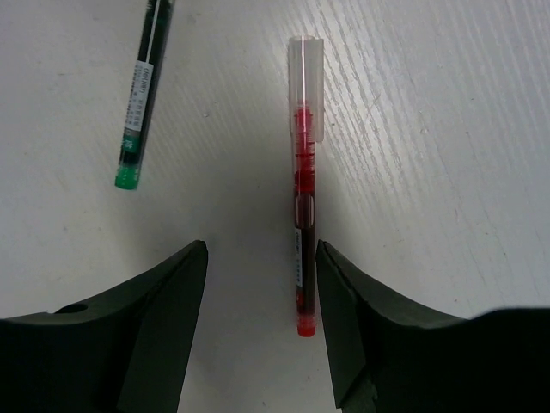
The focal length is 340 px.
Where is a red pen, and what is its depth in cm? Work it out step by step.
Position in the image: (306, 75)
Edges: (306, 36), (306, 336)
Span in the image = 336 - 36 = 300 px
Physical span ≈ 14.4 cm
Distance = focal length · physical span / span in the image = 340 · 14.4 / 300 = 16.3 cm
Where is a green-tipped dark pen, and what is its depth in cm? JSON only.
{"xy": [126, 161], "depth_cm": 15.8}
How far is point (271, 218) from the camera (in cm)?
16.7
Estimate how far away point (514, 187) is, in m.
0.16
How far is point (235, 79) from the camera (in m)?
0.15
